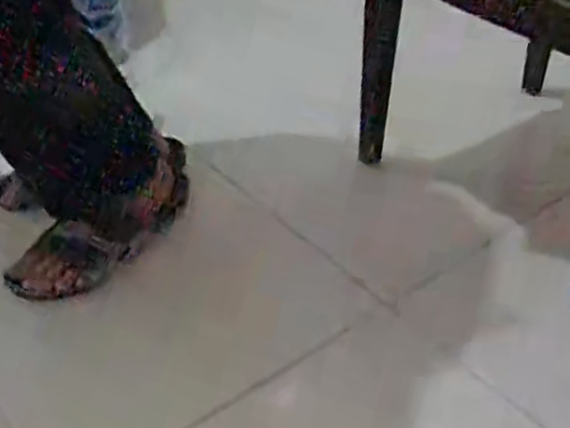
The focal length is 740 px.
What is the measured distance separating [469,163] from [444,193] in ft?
0.316

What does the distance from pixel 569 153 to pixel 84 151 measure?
0.644 metres

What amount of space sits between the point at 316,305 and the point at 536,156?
40.2 centimetres

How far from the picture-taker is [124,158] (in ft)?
2.906

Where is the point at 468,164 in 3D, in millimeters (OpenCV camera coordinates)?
(256, -70, 1062)

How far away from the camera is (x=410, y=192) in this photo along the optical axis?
1086 mm

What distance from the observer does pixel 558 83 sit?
1.058 metres

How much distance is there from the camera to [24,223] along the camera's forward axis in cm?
90.1

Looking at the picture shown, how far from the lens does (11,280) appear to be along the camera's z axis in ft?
2.803

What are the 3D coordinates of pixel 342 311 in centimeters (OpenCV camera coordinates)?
(6.4, 11.0, 85.8)

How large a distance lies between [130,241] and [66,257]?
7.9 cm

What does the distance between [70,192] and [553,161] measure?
0.645 metres

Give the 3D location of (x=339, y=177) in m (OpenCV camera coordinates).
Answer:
(0.083, -0.057, 1.157)

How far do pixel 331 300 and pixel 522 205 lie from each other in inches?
14.65

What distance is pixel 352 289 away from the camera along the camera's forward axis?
0.853 meters

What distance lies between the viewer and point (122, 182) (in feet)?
2.894

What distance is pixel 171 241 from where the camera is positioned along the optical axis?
902 millimetres

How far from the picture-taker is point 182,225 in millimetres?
914
